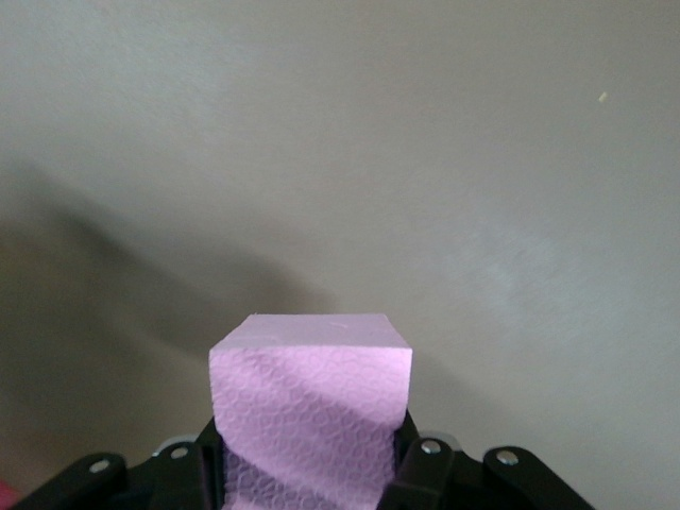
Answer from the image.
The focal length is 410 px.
### Locate a pink block and estimate the distance from the camera (cm).
<309, 414>, 12.3 cm

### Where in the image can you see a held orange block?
The camera can't see the held orange block from here.

